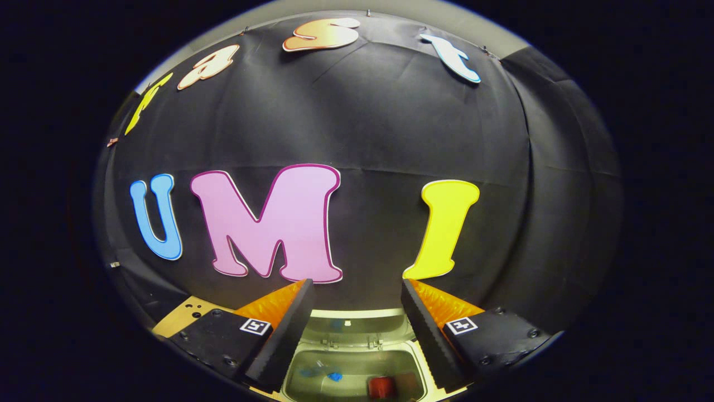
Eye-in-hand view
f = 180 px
**Question:** Depth reading at the spot at pixel (223, 210)? Measure in cm.
**Answer:** 30.2 cm.

**Question:** Compute the norm of the vector from the spot at pixel (425, 205) to the spot at pixel (471, 109). Measure in cm.
**Answer:** 30.4 cm.

**Question:** Can you estimate how far the spot at pixel (297, 162) is from the spot at pixel (223, 210)? Measure in cm.
**Answer:** 19.8 cm.

**Question:** Quick one: the spot at pixel (506, 159) nearer the lens than the spot at pixel (297, 162)? Yes or no?
**Answer:** No.

